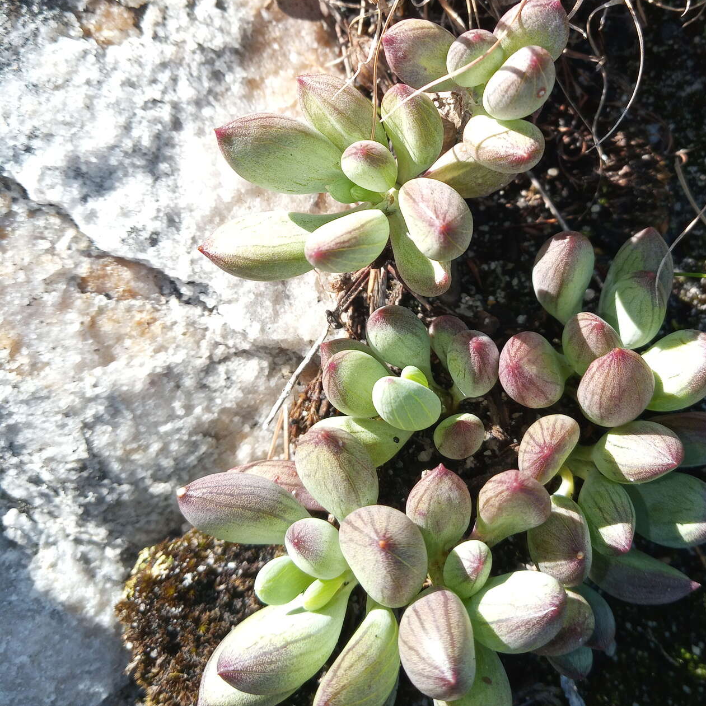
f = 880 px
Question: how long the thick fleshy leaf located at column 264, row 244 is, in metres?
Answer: 0.025

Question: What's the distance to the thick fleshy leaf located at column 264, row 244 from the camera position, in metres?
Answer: 0.149

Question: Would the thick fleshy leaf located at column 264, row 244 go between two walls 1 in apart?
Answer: yep

